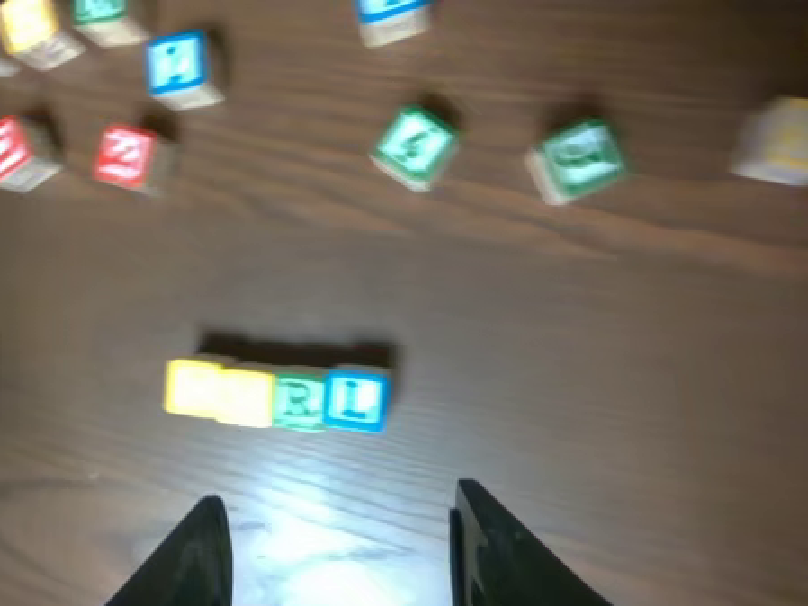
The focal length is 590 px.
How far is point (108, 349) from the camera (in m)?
0.367
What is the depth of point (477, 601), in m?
0.081
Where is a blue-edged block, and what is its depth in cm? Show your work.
Pixel: (355, 385)
Edges: (327, 398), (388, 402)
Apparent size = sqrt((388 - 327)**2 + (402 - 398)**2) = 61 px
True size ~ 3.2 cm
Depth = focal length * true size / apparent size = 590 * 3.2 / 61 = 31.0 cm
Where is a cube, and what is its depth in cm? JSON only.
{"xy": [803, 137], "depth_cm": 26.0}
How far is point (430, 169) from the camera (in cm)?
29.2
